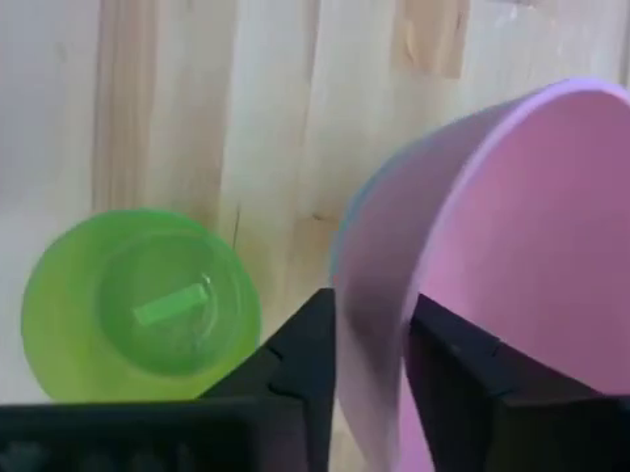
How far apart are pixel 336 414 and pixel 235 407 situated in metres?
0.251

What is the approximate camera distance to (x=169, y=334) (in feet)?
0.857

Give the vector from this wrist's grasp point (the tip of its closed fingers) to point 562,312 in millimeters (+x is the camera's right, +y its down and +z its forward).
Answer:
(82, 12, 55)

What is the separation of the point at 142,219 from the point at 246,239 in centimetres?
5.8

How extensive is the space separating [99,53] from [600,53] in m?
0.296

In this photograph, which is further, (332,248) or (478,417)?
(332,248)

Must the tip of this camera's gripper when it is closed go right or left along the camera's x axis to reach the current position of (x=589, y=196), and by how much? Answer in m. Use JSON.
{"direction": "right", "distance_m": 0.085}

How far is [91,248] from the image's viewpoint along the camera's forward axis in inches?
9.29

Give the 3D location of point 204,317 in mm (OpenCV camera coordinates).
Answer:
(-66, 49, 260)

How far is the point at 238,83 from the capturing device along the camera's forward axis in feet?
0.823

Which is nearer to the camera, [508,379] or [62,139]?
[508,379]

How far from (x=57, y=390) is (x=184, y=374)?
0.067 metres

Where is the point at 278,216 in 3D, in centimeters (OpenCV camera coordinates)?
(-2.1, -1.1, 25.7)

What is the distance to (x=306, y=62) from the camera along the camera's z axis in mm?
250

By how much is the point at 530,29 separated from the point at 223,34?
0.181 meters

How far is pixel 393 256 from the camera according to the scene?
0.100 m

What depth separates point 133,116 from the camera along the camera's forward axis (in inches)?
9.93

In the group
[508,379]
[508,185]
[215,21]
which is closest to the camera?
[508,379]

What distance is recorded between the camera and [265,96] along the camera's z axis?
0.825ft

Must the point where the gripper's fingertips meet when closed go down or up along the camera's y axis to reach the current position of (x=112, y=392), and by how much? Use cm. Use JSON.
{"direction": "down", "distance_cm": 7.0}

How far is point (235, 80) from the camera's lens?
251mm

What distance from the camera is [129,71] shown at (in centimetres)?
25.0

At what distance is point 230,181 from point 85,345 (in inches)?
4.91

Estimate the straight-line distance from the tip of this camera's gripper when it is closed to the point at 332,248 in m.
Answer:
0.151

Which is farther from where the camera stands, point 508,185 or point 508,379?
point 508,185

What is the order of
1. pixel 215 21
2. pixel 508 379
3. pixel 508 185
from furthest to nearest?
pixel 215 21, pixel 508 185, pixel 508 379

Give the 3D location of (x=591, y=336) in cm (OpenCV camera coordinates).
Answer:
(10.7, 3.9, 16.0)
